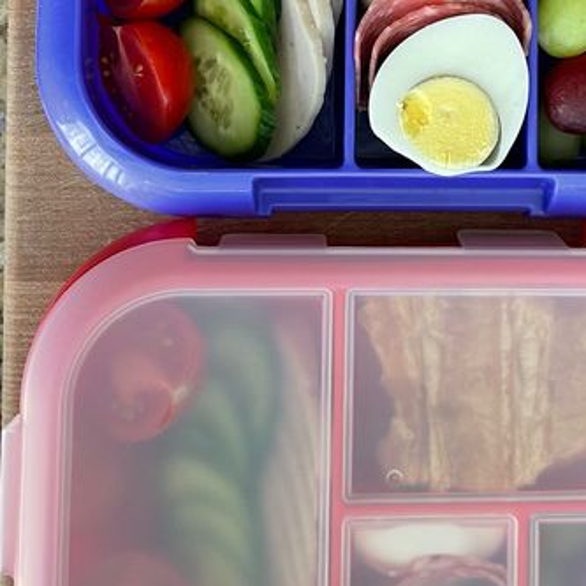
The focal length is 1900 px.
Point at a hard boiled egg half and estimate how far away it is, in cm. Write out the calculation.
Position in the image: (453, 95)
Edges: (395, 152), (514, 34)
Span in the image = sqrt((514 - 395)^2 + (152 - 34)^2) = 168 px
True span ≈ 4.6 cm
Depth = focal length * true span / span in the image = 1900 * 4.6 / 168 = 52.0 cm
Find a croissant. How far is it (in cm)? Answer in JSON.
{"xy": [505, 386], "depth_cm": 52.2}
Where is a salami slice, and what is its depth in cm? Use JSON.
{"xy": [430, 7], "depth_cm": 52.2}
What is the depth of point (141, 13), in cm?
52.2
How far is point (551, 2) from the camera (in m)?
0.527
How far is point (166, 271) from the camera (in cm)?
51.2
